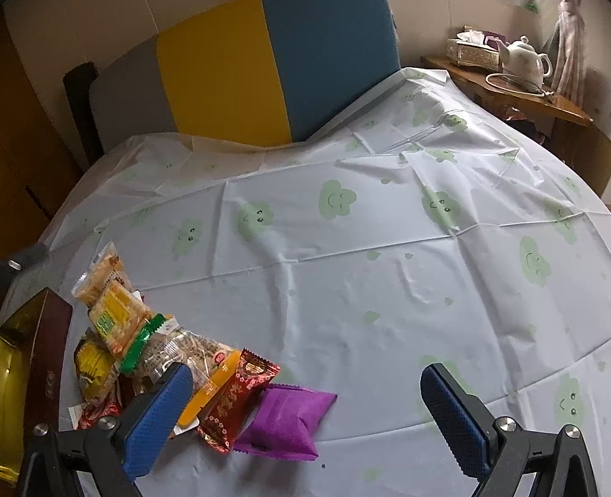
* **nearer of pixel (x=463, y=276) and pixel (x=177, y=254):** Pixel (x=463, y=276).
* **nearer of pixel (x=396, y=177) and pixel (x=293, y=55):** Pixel (x=396, y=177).
* **range to pixel (x=473, y=172):** 31.6 cm.
* **depth of pixel (x=99, y=346):** 19.0 cm.
* **pixel (x=331, y=372) camera range:** 19.1 cm.
* **pixel (x=177, y=254) to pixel (x=463, y=276) straight line:** 31.3 cm.
